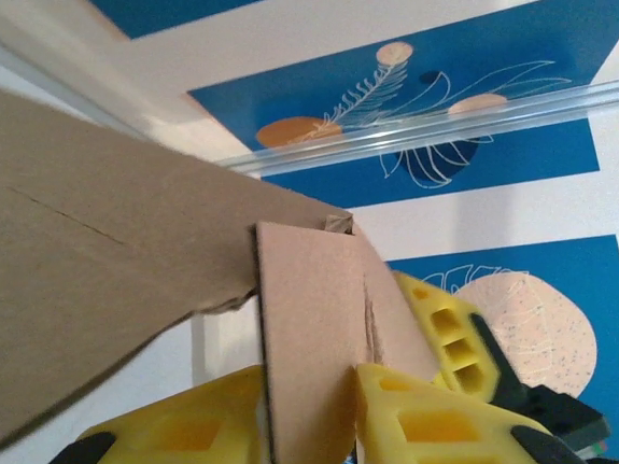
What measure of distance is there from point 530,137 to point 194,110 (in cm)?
58.7

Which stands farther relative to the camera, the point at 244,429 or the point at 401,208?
the point at 401,208

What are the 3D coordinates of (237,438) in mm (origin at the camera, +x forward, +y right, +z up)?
(62, -11, -30)

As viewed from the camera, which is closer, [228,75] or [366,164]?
[228,75]

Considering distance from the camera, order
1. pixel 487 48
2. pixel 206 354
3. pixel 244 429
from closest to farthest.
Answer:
pixel 244 429 < pixel 487 48 < pixel 206 354

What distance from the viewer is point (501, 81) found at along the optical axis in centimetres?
68.0

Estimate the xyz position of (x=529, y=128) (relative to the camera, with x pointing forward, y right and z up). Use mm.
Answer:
(757, 394, 186)

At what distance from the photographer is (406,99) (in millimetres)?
710

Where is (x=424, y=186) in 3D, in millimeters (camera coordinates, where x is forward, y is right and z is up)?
(795, 215, 85)

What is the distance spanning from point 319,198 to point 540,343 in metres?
0.466

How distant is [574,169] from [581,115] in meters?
0.098

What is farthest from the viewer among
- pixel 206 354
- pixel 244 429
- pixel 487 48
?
pixel 206 354

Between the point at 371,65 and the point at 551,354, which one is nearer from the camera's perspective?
the point at 371,65

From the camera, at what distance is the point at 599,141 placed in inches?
28.38

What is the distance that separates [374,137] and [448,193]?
17.5 cm

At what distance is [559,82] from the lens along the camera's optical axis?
699 mm

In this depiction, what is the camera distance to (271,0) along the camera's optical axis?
471 mm

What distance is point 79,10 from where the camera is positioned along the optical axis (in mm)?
459

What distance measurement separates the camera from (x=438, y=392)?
2.97 inches

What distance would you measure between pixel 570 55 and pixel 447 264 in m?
0.375

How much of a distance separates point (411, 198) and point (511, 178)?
0.581 ft

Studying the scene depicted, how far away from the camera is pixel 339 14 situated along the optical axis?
1.645ft

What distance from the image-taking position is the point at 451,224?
0.770 metres
